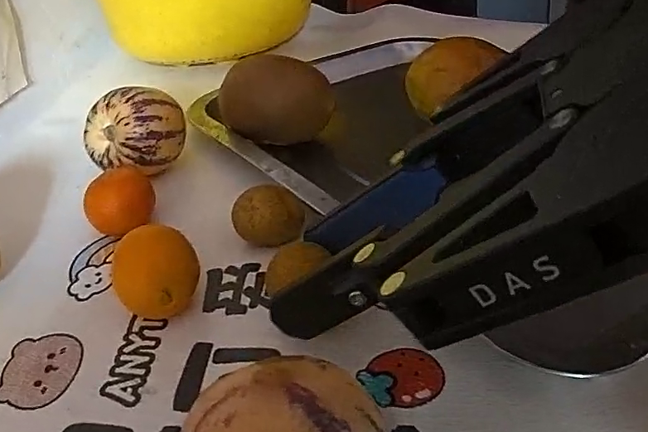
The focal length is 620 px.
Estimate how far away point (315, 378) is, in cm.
13.6
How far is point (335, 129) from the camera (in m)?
0.34
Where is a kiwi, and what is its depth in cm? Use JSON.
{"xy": [274, 99], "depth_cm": 30.7}
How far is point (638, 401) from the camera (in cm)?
17.1
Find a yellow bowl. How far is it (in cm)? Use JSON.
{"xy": [233, 2], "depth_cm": 40.3}
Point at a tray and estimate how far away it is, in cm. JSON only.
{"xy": [615, 328], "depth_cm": 18.7}
